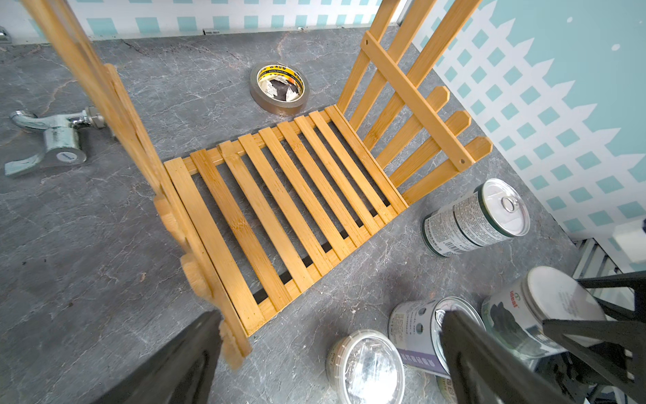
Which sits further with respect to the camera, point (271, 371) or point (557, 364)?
point (557, 364)

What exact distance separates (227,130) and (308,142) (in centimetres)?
12.3

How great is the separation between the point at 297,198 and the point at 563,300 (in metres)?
0.356

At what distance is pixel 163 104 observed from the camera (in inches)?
12.88

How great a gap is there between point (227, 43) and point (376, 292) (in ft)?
1.532

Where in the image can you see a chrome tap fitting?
(49, 143)

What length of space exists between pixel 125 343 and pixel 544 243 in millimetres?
694

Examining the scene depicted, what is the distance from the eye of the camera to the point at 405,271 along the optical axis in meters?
0.343

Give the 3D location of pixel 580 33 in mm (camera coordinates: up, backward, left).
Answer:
(312, -432, -510)

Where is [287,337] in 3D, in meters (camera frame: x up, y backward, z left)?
(-0.142, -0.264, 0.040)

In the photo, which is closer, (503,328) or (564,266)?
(503,328)

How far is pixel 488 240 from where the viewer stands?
296mm

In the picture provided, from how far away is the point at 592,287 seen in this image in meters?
0.289

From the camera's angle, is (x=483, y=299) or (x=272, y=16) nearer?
(x=483, y=299)

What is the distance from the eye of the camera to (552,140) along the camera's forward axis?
1.726 ft

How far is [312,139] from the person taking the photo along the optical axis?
1.201 ft

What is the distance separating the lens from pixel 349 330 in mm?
287

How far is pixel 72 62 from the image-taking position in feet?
0.292
